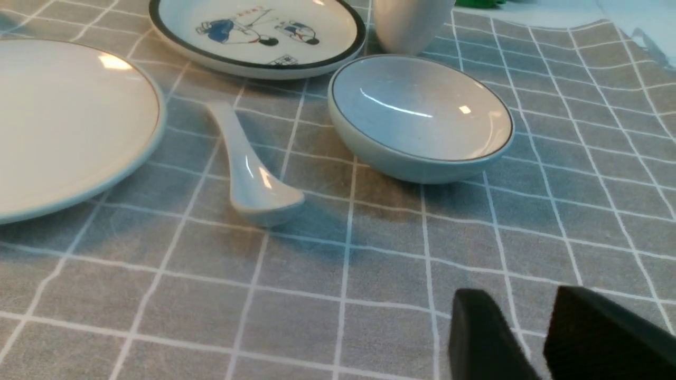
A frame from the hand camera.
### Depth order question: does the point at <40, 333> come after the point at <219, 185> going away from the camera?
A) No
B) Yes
A

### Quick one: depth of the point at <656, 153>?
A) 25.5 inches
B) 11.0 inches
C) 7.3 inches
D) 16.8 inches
D

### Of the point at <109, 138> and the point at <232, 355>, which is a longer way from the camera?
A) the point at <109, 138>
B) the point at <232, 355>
A

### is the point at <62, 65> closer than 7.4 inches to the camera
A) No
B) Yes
A

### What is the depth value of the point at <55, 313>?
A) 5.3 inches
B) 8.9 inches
B

